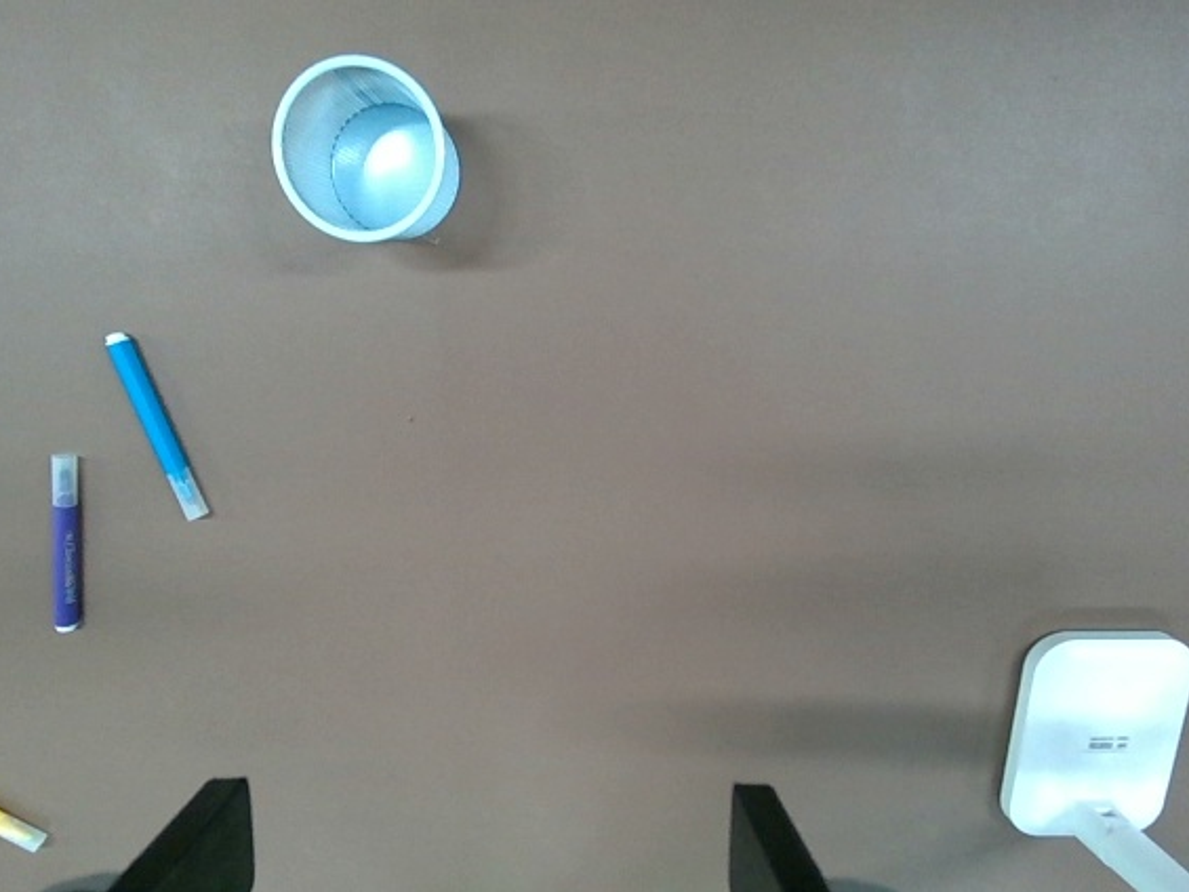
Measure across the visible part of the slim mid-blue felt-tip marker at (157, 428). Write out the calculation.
True size ≈ 13.3 cm
Opposite edges: (114, 332), (197, 518)
Apparent size = √((197 - 114)² + (518 - 332)²) = 204 px
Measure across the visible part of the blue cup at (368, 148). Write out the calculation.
True size ≈ 9.4 cm
Opposite edges: (272, 148), (453, 148)
Apparent size = 453 - 272 = 181 px
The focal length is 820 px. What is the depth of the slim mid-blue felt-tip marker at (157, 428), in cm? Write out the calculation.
Depth = focal length × true size / apparent size = 820 × 13.3 / 204 = 53.5 cm
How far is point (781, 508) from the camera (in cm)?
56.7
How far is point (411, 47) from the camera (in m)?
0.49
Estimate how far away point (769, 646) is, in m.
0.59
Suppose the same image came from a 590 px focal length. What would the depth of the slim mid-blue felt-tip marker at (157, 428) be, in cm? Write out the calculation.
Depth = focal length × true size / apparent size = 590 × 13.3 / 204 = 38.5 cm
